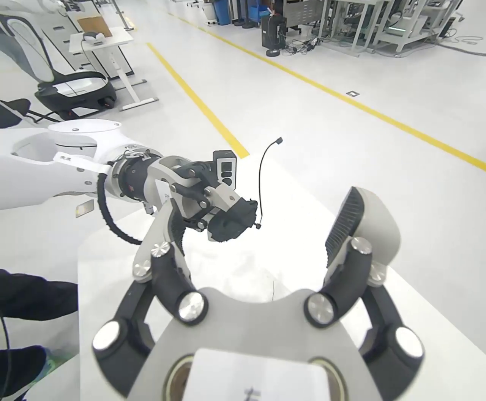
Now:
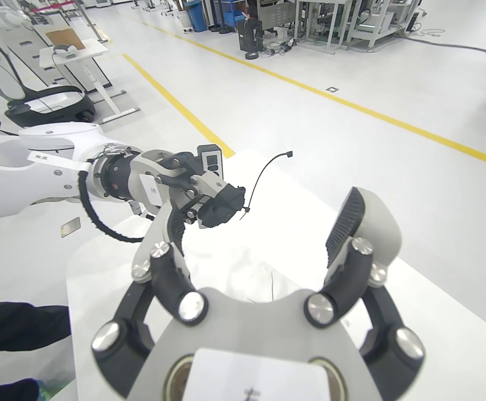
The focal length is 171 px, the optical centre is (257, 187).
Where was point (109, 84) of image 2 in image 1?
[131, 72]
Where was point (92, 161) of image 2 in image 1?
[111, 164]
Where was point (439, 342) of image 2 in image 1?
[440, 375]
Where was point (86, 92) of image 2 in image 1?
[109, 79]
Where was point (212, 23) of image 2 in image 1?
[236, 17]
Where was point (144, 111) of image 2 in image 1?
[162, 102]
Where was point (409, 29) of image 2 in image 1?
[442, 35]
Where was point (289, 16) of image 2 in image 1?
[315, 14]
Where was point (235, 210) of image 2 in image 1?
[246, 226]
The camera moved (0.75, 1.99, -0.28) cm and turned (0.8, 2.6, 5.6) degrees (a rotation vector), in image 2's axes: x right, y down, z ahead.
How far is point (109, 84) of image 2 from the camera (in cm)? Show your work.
Same point in image 1: (131, 72)
Lens distortion: small
Without the rotation = (131, 72) rotated by (-0.8, -2.6, -5.6) degrees = (109, 85)
Parallax in y = 85 − 84 = 1 px, too small to triangulate
Estimated depth ≈ 287.3 cm
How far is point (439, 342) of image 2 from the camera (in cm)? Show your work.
Same point in image 1: (440, 375)
Lens distortion: too large to triangulate
Estimated depth ≈ 29.2 cm
